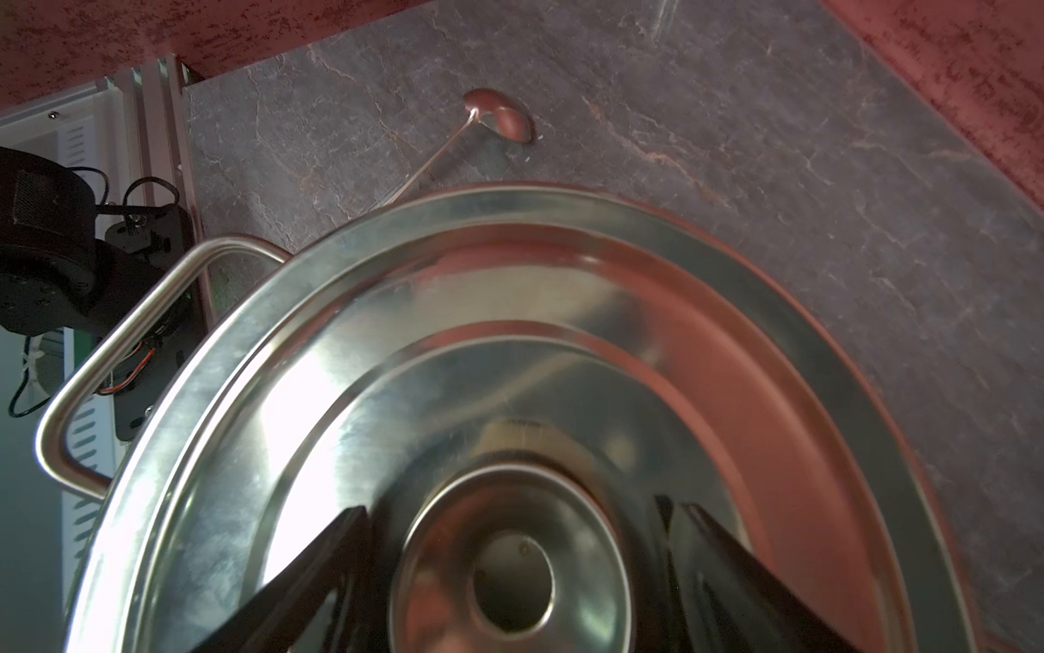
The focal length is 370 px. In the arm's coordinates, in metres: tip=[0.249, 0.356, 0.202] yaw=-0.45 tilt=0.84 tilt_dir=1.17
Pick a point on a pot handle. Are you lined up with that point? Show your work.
Pot handle: pixel (125, 334)
Spot straight below the gripper: (529, 494)
Offset right in the image ≈ -0.133 m
Offset up in the image ≈ 0.052 m
Image right, in the arm's axes = (cos(yaw), sin(yaw)) = (cos(-0.45), sin(-0.45)) = (0.900, -0.435)
Image up, in the arm's axes = (-sin(yaw), cos(yaw)) = (0.435, 0.900)
Move = offset right · image right + offset up · image up = -0.133 · (0.900, -0.435) + 0.052 · (0.435, 0.900) = (-0.097, 0.105) m
New position = tip + move = (0.249, 0.356) + (-0.097, 0.105) = (0.152, 0.461) m
Distance to move = √((-0.097)² + 0.105²) = 0.143 m
Lined up (within 0.02 m)? 0.143 ≥ 0.02, so no
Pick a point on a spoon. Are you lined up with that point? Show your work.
Spoon: pixel (491, 107)
Spot straight below the gripper: (529, 494)
Offset right in the image ≈ -0.033 m
Offset up in the image ≈ 0.308 m
Image right, in the arm's axes = (cos(yaw), sin(yaw)) = (cos(-0.45), sin(-0.45)) = (0.900, -0.435)
Image up, in the arm's axes = (-sin(yaw), cos(yaw)) = (0.435, 0.900)
Move = offset right · image right + offset up · image up = -0.033 · (0.900, -0.435) + 0.308 · (0.435, 0.900) = (0.104, 0.292) m
New position = tip + move = (0.249, 0.356) + (0.104, 0.292) = (0.353, 0.648) m
Distance to move = √(0.104² + 0.292²) = 0.310 m
Lined up (within 0.02 m)? 0.310 ≥ 0.02, so no
